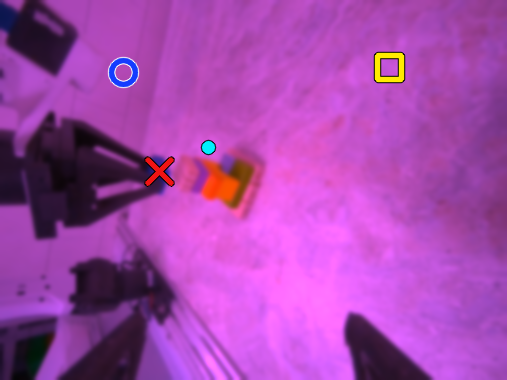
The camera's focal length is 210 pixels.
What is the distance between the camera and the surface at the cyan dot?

~40.3 cm

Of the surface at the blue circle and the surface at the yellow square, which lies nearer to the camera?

the surface at the yellow square

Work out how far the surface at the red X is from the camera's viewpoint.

~23.0 cm

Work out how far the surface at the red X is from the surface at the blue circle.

~55.7 cm

